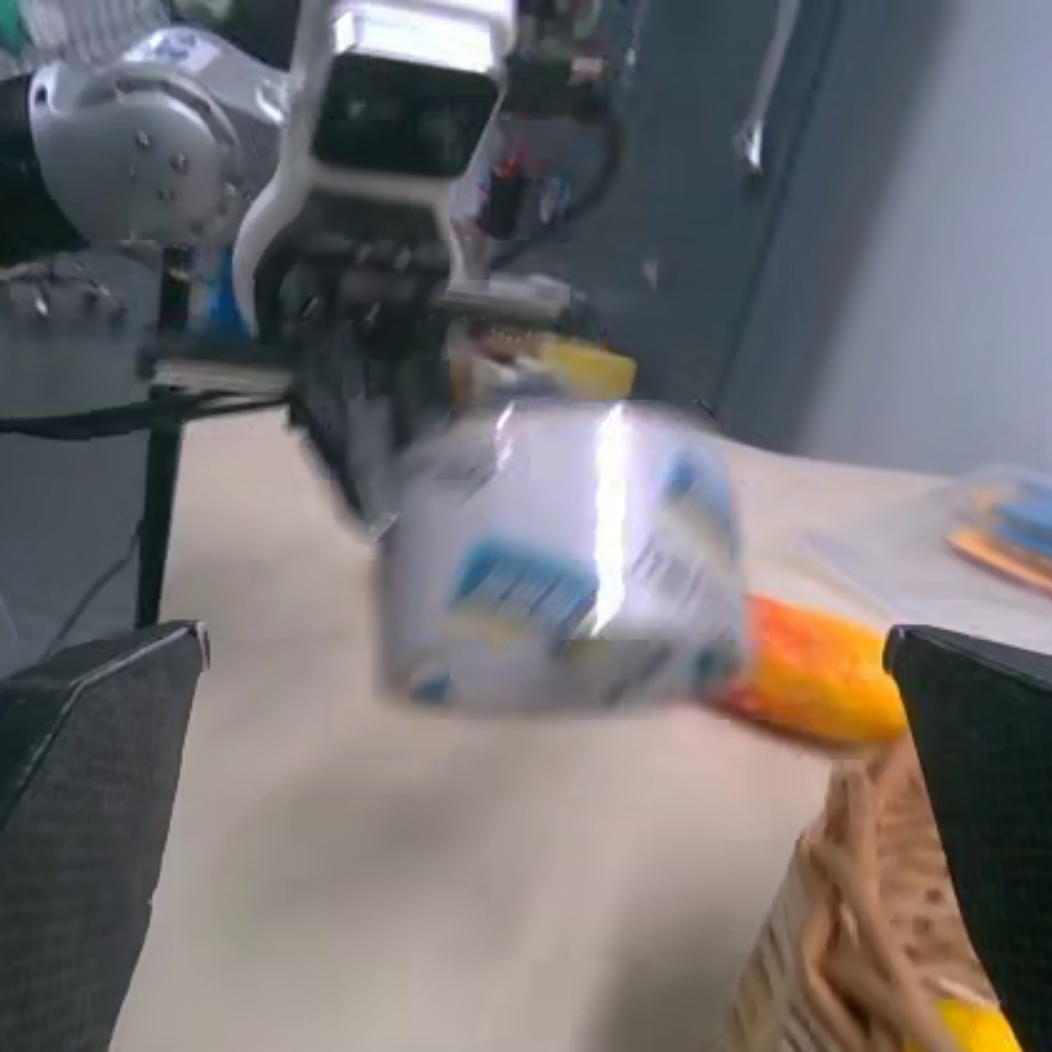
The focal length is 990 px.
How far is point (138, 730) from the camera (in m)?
0.081
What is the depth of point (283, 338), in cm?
25.8
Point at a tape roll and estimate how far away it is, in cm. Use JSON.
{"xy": [558, 555], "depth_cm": 18.4}
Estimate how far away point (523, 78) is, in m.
0.259
